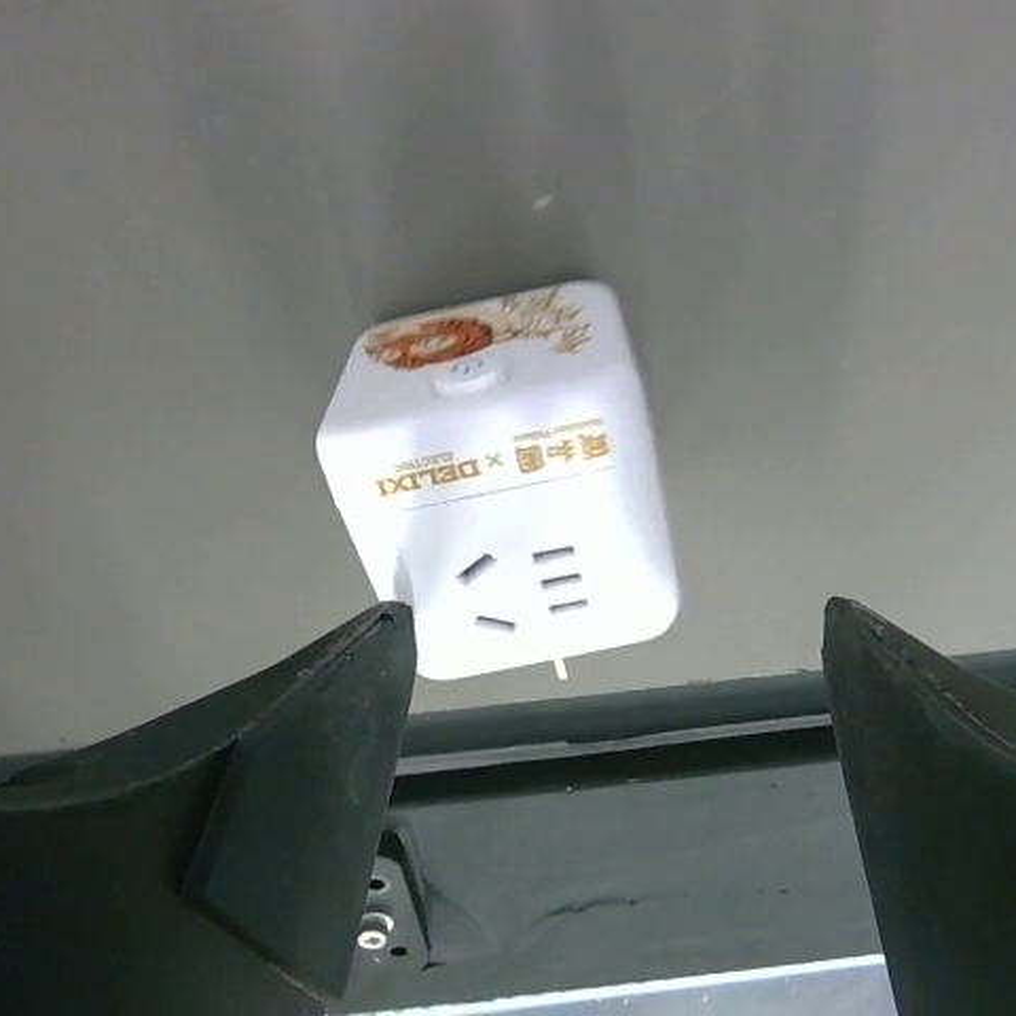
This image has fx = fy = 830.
Edge to edge, the small white adapter at 487,445 spans 55 mm.
